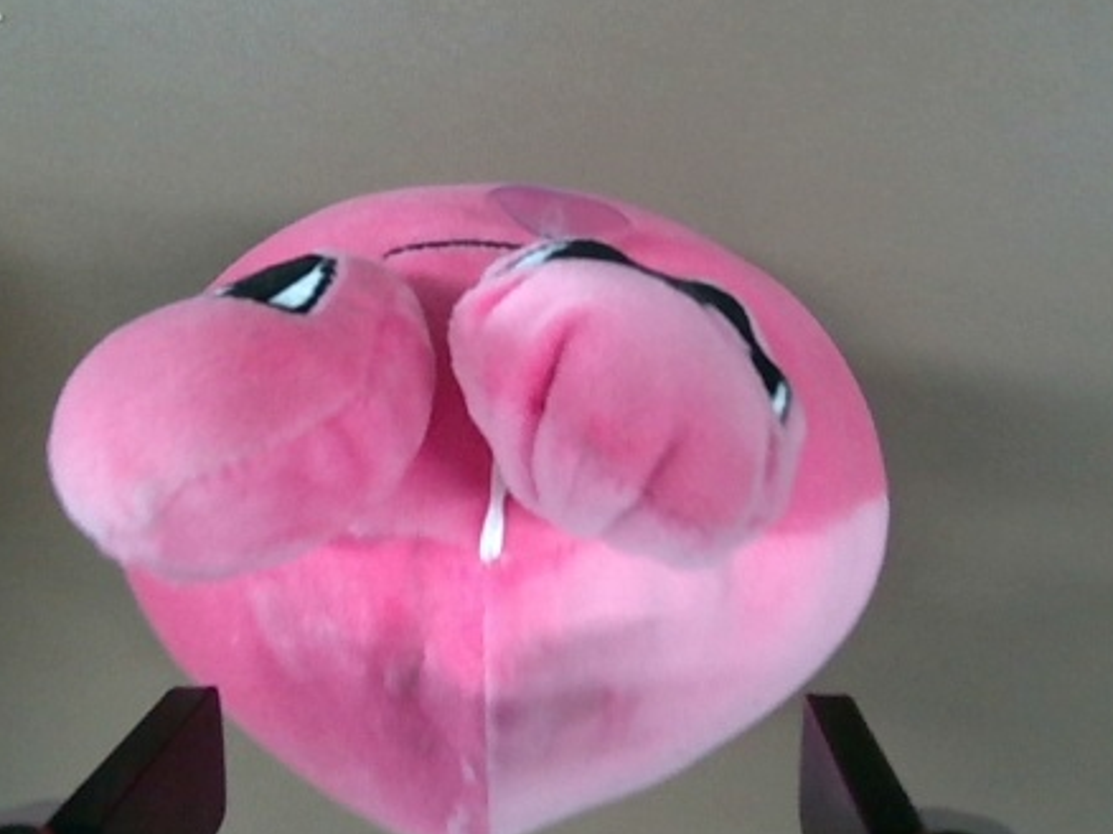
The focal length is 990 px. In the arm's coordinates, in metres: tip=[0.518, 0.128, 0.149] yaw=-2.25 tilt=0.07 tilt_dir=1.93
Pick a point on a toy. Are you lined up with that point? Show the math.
Toy: pixel (534, 565)
Spot straight below the gripper: (527, 690)
Offset right in the image ≈ 0.002 m
Offset up in the image ≈ 0.025 m
Image right, in the arm's axes = (cos(yaw), sin(yaw)) = (cos(-2.25), sin(-2.25)) = (-0.628, -0.778)
Image up, in the arm's axes = (-sin(yaw), cos(yaw)) = (0.778, -0.628)
Move = offset right · image right + offset up · image up = 0.002 · (-0.628, -0.778) + 0.025 · (0.778, -0.628) = (0.018, -0.017) m
New position = tip + move = (0.518, 0.128) + (0.018, -0.017) = (0.536, 0.111) m
Length of the move = √(0.018² + (-0.017)²) = 0.025 m
Lined up (within 0.02 m)? 0.025 ≥ 0.02, so no
